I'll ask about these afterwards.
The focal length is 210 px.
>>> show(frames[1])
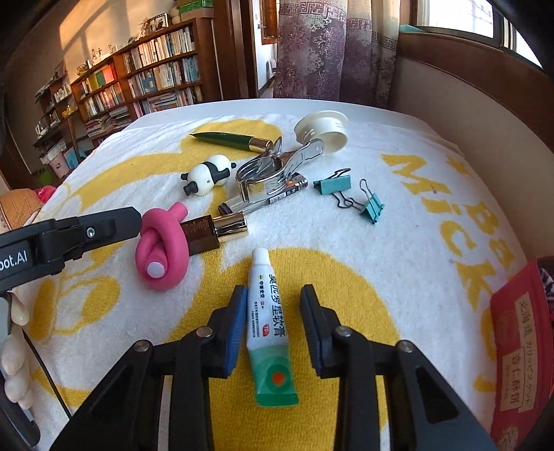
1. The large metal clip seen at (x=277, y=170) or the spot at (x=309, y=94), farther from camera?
spot at (x=309, y=94)
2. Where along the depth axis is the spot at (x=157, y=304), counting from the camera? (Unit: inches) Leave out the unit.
4.8
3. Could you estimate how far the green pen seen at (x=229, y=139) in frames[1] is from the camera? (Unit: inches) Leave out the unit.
9.6
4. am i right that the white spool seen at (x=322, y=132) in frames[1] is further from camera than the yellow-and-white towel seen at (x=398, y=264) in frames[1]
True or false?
True.
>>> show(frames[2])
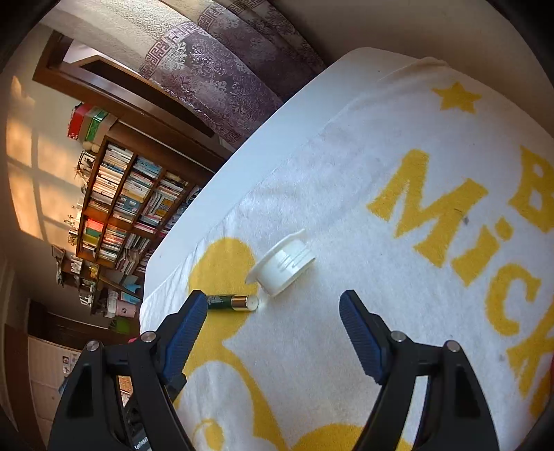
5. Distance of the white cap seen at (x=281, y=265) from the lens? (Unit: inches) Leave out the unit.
5.9
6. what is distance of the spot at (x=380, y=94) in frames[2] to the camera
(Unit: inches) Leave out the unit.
7.1
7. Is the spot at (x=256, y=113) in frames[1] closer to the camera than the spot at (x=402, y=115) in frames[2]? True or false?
False.
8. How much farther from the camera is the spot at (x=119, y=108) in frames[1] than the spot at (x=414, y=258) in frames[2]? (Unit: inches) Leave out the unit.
46.0
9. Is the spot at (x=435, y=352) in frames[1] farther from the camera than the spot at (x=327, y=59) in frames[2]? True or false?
False.
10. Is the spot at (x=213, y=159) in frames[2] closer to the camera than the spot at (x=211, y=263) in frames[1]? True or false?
False.
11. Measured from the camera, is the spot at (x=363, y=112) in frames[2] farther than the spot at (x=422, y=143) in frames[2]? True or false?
True.
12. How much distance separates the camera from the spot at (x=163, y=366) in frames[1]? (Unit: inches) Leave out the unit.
2.4
